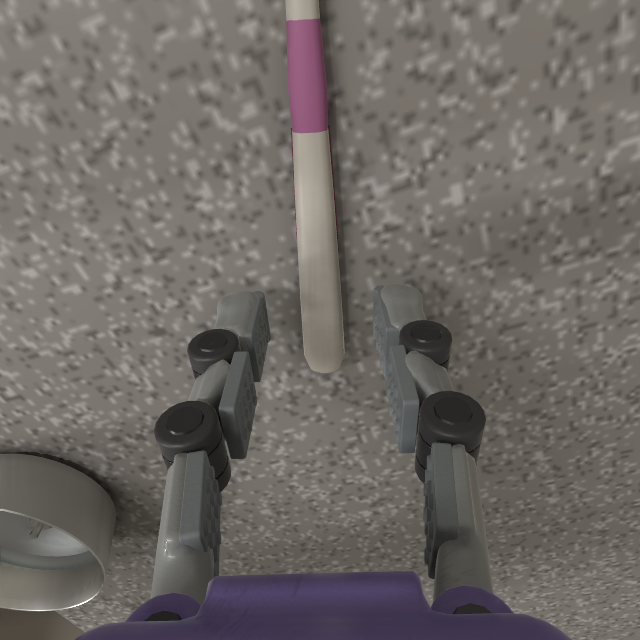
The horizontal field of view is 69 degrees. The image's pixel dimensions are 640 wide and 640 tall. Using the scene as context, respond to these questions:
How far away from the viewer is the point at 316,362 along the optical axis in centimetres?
16.6

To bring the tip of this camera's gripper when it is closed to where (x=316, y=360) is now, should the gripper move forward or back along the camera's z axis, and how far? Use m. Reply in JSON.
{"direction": "forward", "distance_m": 0.035}

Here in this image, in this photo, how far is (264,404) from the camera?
18.9cm

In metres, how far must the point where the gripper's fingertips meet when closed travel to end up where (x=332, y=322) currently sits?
0.026

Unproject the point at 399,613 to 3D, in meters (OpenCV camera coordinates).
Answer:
(0.009, 0.035, 0.055)

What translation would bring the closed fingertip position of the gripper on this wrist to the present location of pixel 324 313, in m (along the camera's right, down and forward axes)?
(0.001, -0.008, 0.023)

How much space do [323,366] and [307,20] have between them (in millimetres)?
105

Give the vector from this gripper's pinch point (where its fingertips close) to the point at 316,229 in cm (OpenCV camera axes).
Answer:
(-0.1, -3.2, 0.6)

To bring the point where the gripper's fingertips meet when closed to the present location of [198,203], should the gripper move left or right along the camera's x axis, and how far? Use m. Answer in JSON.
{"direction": "left", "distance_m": 0.037}

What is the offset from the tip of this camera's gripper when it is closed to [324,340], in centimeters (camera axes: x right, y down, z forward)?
(0.1, 0.2, 3.0)

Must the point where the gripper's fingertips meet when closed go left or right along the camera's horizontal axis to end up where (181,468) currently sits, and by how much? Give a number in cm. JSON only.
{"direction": "left", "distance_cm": 2.6}

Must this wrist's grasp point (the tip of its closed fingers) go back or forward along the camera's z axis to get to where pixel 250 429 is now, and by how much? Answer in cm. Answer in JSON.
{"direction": "back", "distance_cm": 2.0}

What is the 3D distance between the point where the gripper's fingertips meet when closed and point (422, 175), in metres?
0.057

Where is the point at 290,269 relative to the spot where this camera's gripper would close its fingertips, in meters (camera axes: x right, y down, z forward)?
(-0.010, -0.022, 0.024)

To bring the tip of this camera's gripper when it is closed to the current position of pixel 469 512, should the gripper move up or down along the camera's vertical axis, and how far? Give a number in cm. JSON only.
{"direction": "down", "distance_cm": 2.6}

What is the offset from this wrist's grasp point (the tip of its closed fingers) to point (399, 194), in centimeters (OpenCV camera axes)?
(2.4, -4.3, 0.9)

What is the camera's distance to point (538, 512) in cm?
22.9

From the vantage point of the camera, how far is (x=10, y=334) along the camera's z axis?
17.0 cm
